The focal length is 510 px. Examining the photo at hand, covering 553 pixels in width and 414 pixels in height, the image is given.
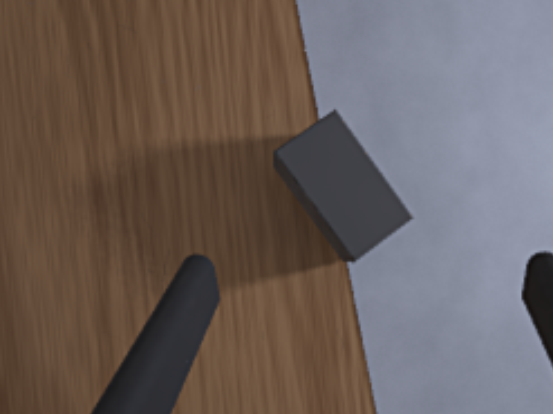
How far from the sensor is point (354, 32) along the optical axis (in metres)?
0.280

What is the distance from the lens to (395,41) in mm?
279

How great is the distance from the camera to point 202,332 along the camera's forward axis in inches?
5.97

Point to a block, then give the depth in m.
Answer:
(341, 186), 0.228 m

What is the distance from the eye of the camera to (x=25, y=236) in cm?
27.2
